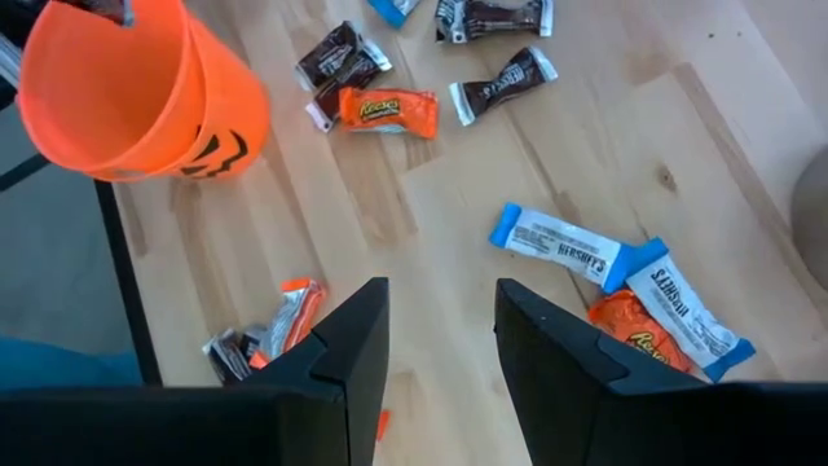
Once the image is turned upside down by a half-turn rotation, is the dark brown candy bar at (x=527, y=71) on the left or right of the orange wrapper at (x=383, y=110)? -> left
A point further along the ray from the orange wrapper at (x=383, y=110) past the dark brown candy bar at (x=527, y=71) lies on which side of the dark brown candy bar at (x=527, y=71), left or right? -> right
